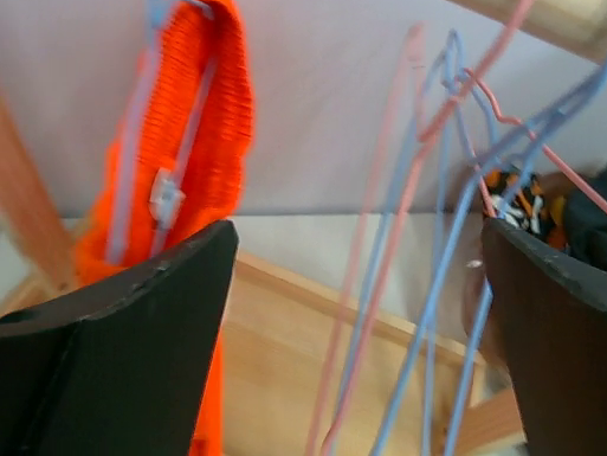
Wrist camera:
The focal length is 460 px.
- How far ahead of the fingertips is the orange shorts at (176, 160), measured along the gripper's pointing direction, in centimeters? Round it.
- Approx. 13 centimeters.
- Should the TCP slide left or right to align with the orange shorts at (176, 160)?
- For the orange shorts at (176, 160), it's left.
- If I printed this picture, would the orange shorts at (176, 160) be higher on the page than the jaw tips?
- Yes.
